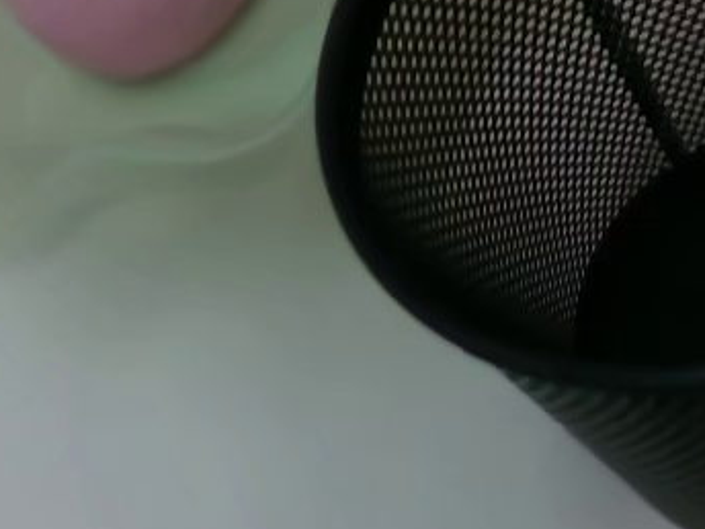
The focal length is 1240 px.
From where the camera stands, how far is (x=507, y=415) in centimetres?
23.1

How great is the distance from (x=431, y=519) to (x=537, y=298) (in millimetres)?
50

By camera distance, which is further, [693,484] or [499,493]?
[499,493]

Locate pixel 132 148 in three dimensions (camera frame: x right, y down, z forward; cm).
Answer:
(-5.2, -2.7, 29.1)

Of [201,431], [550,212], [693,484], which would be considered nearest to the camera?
[693,484]

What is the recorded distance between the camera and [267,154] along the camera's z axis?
28.3 cm

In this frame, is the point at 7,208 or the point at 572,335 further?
the point at 7,208

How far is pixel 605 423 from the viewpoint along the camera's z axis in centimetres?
13.9

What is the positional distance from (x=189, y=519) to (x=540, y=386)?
139 mm

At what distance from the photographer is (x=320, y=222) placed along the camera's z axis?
26.9 cm

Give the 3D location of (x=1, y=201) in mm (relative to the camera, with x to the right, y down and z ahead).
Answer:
(-79, -14, 281)

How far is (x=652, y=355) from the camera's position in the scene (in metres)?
0.217

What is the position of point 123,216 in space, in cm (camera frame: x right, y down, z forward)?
(-5.5, -1.2, 29.7)

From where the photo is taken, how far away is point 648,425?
0.438ft

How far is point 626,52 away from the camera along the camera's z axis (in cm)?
19.6

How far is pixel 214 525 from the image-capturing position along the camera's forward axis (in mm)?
251

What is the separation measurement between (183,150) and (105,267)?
34 mm

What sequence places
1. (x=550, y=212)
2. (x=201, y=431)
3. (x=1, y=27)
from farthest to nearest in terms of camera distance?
(x=1, y=27) → (x=201, y=431) → (x=550, y=212)

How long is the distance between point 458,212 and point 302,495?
86mm

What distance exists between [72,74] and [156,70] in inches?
1.15

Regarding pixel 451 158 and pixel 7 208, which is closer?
pixel 451 158

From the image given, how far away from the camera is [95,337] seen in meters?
0.286
